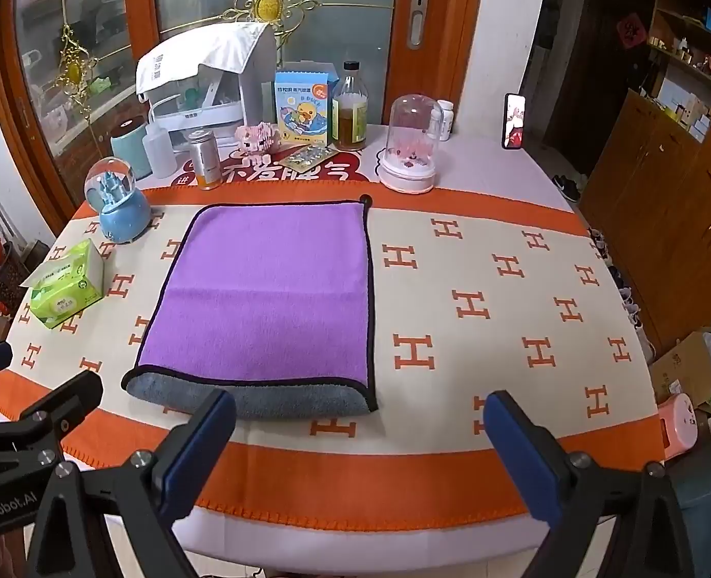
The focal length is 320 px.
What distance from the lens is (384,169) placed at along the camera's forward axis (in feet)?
1.748

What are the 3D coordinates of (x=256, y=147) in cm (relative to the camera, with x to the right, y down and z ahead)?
(-19.8, -28.4, 56.1)

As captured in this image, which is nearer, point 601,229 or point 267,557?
point 267,557

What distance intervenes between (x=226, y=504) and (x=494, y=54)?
0.984 m

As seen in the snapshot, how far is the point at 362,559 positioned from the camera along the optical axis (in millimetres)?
212

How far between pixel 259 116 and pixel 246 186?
26.0cm

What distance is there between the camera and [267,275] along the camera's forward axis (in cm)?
40.6

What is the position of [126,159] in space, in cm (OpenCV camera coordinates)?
(-51.7, -29.9, 52.4)

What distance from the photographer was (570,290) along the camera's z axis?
0.425 meters

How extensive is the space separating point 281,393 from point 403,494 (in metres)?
0.161

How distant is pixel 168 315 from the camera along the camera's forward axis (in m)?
0.359

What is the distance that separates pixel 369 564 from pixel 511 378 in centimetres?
26.3

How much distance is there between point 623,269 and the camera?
1472 mm

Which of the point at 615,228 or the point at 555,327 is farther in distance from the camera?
the point at 615,228

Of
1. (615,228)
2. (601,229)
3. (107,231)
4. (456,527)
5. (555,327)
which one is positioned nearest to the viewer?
(456,527)

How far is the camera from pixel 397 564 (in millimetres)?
209

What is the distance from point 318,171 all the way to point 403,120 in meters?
0.198

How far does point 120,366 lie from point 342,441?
0.983 feet

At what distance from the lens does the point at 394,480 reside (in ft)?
0.866

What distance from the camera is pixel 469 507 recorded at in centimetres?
24.3

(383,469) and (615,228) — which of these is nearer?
(383,469)

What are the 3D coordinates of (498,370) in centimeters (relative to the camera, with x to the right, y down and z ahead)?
(17.2, 9.7, 34.1)

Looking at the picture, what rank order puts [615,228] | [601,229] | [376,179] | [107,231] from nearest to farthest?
[107,231] → [376,179] → [615,228] → [601,229]
